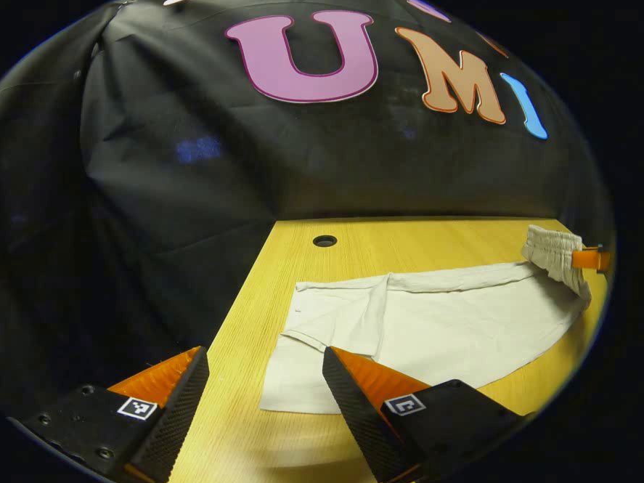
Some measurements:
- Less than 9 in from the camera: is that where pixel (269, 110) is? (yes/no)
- no
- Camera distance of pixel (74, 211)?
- Approximately 29.1 cm.
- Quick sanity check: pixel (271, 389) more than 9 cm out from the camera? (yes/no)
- yes
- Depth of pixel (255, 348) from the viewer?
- Approximately 24.7 cm.
